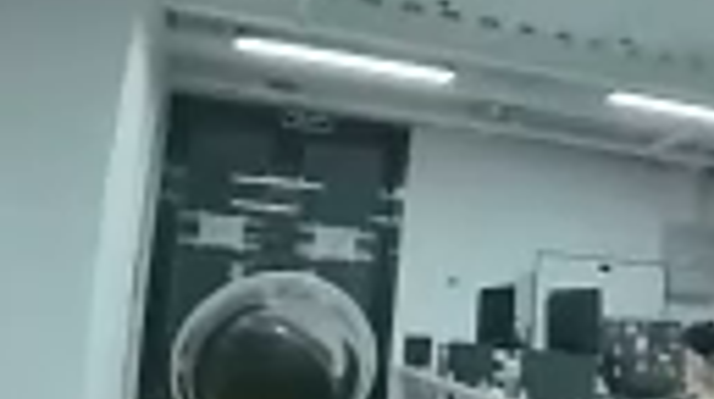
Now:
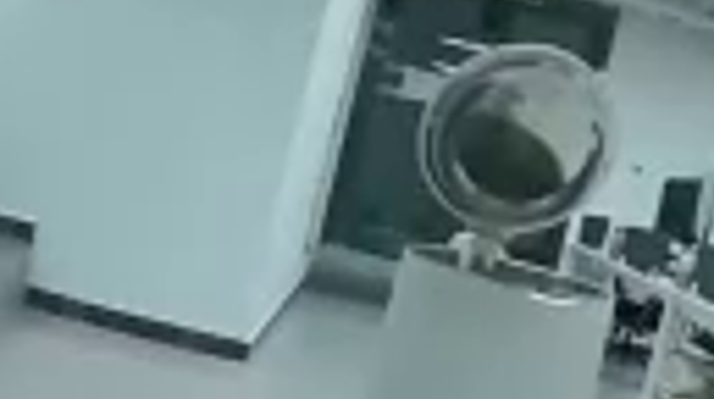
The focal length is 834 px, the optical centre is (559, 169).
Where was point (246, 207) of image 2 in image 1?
[53, 389]
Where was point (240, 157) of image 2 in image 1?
[38, 339]
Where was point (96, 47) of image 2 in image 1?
out of view
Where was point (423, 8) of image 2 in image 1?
[212, 150]
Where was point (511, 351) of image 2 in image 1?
out of view
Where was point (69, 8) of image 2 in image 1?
out of view
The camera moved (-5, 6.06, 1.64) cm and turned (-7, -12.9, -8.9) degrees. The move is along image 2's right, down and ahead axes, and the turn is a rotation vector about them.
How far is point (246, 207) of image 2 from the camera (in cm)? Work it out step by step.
Match in image 1: (53, 389)
Lens distortion: too large to triangulate
Estimated depth ~ 355.7 cm
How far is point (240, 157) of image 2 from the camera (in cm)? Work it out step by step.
Match in image 1: (38, 339)
Lens distortion: too large to triangulate
Estimated depth ~ 354.6 cm
